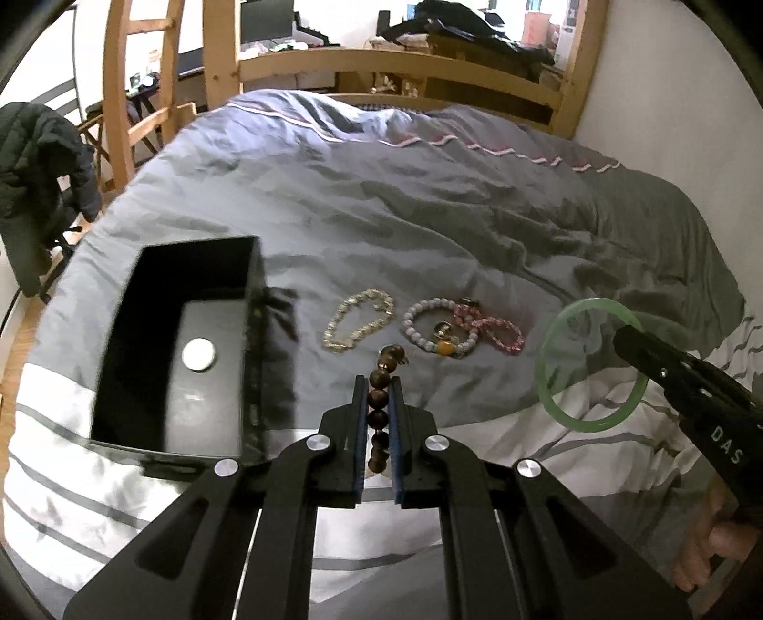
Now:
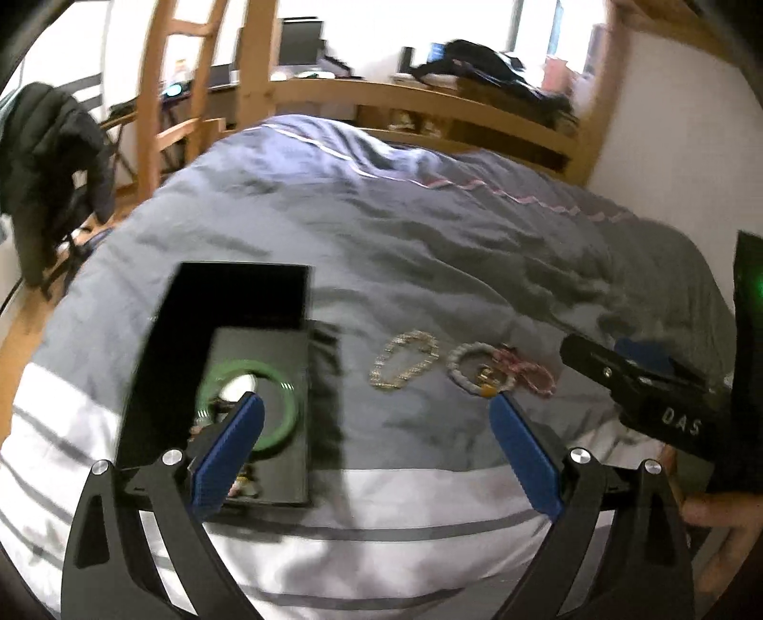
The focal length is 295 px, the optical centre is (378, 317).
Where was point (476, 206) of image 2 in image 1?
[445, 160]
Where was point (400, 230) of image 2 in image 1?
[357, 190]
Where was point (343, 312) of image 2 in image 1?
[297, 277]
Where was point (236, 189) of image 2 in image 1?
[200, 171]
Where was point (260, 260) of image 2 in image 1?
[218, 235]
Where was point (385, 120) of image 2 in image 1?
[367, 84]
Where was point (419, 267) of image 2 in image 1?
[376, 226]
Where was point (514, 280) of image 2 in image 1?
[480, 232]
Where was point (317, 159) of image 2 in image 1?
[280, 130]
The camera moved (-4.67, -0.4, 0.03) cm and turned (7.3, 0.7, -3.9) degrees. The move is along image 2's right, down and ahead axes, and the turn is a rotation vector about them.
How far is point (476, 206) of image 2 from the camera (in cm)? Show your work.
In image 1: (445, 160)
Lens distortion: too large to triangulate
Depth by eye ≈ 45.7 cm
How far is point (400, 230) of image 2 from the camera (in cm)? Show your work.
In image 1: (357, 190)
Lens distortion: too large to triangulate
Depth by eye ≈ 36.3 cm
